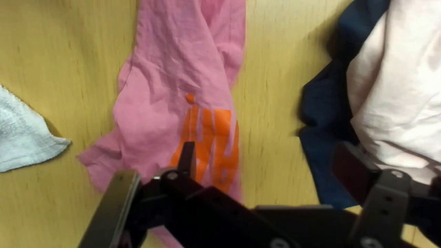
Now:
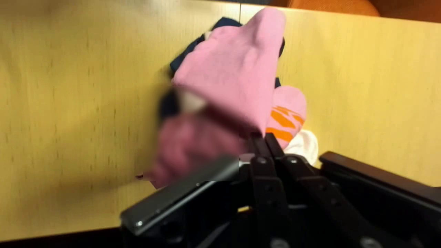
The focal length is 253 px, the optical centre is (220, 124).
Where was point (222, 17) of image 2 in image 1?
out of view
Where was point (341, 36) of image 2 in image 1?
out of view
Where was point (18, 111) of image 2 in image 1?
[96, 108]
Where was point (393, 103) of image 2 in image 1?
out of view
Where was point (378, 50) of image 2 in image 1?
out of view
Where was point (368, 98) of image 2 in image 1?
out of view
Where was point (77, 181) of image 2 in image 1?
hidden
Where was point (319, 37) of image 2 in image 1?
out of view
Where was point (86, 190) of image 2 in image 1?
hidden
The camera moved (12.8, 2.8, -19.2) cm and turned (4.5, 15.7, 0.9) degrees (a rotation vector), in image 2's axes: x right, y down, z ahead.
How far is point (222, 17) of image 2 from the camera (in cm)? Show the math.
Match in image 1: out of view, so can't triangulate
Estimated depth ≈ 49.6 cm
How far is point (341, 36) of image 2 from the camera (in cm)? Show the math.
Match in image 1: out of view, so can't triangulate
Estimated depth ≈ 57.7 cm
